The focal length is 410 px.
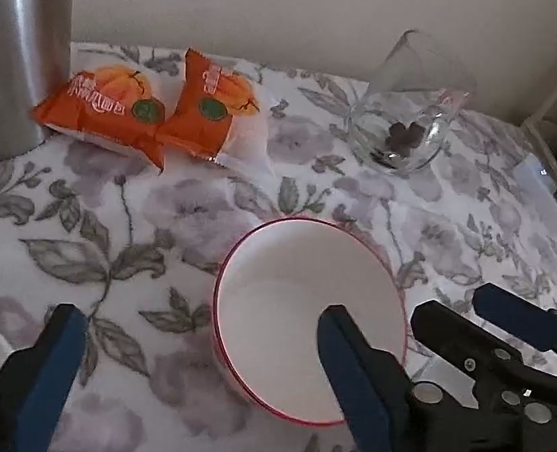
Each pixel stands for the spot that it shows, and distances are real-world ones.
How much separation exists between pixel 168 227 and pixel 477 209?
0.325 m

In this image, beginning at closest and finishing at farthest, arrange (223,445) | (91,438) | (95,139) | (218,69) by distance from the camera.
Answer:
(91,438) < (223,445) < (95,139) < (218,69)

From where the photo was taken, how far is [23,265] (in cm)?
21.1

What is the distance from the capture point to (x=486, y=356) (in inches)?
5.35

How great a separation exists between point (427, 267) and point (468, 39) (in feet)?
1.085

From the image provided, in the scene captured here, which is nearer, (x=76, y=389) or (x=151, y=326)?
(x=76, y=389)

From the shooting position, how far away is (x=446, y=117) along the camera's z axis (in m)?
0.307

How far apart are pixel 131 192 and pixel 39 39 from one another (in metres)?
0.119

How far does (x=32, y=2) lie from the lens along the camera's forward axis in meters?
0.171

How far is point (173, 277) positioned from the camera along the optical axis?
248mm

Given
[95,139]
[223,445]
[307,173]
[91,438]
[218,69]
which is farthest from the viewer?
[307,173]

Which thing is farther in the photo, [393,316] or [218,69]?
[218,69]

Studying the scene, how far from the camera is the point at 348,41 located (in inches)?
17.19

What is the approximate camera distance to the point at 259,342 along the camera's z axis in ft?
0.820

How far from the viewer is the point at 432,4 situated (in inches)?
16.24

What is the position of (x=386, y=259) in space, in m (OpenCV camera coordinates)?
(0.087, 0.027, 0.323)

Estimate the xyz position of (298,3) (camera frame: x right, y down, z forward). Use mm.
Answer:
(29, -228, 382)

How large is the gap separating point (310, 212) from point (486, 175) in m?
0.275

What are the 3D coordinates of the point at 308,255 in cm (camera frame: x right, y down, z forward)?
(1.9, 1.8, 25.2)

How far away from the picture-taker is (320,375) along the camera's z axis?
10.01 inches

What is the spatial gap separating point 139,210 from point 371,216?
0.184 m

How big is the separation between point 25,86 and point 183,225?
0.452 ft

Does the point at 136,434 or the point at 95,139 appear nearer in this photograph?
the point at 136,434
